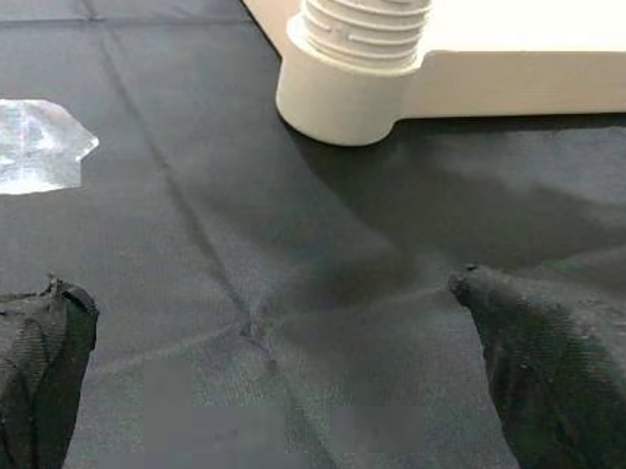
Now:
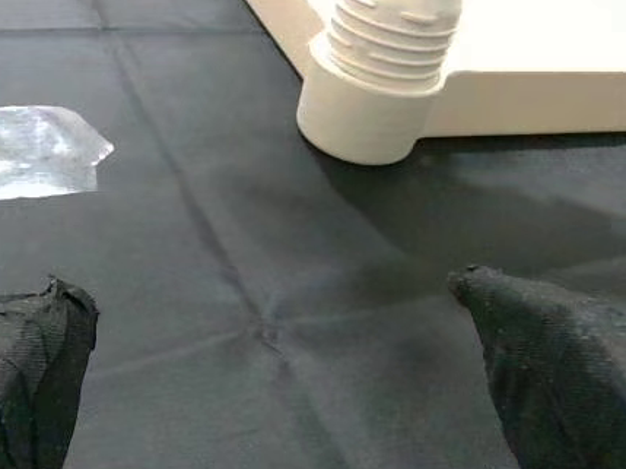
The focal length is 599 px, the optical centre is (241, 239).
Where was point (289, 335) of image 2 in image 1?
[277, 332]
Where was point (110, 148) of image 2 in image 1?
[95, 142]
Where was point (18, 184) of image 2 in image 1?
[1, 181]
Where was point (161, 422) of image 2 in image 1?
[145, 424]
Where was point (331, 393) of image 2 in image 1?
[320, 391]
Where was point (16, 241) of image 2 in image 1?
out of view
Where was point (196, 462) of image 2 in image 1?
[180, 464]
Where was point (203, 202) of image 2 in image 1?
[190, 196]
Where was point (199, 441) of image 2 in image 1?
[184, 443]
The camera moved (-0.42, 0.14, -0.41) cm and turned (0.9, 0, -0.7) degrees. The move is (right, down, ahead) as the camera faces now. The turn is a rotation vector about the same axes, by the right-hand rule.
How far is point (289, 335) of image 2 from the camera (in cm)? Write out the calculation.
Same point in image 1: (277, 332)
Lens distortion: small
With the camera's turn undone = (277, 332) rotated by (-0.9, 0, 0.7) degrees = (276, 342)
Disparity in x = 276 - 289 = -13 px
Pixels from centre = 276 - 241 = 35 px
Depth = (focal length * move right - pixels from centre * move ahead) / disparity = (599 * (-0.42) - 35 * (-0.41)) / (-13) = (-251.58 - (-14.35)) / (-13) = -237.23 / (-13) = 18.2 cm
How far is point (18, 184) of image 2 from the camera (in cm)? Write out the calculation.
Same point in image 1: (1, 181)
Lens distortion: small
With the camera's turn undone = (1, 181) rotated by (-0.9, 0, 0.7) degrees = (2, 188)
Disparity in x = 2 - 18 = -16 px
Pixels from centre = 2 - 241 = -239 px
Depth = (focal length * move right - pixels from centre * move ahead) / disparity = (599 * (-0.42) - (-239) * (-0.41)) / (-16) = (-251.58 - 97.99) / (-16) = -349.57 / (-16) = 21.8 cm
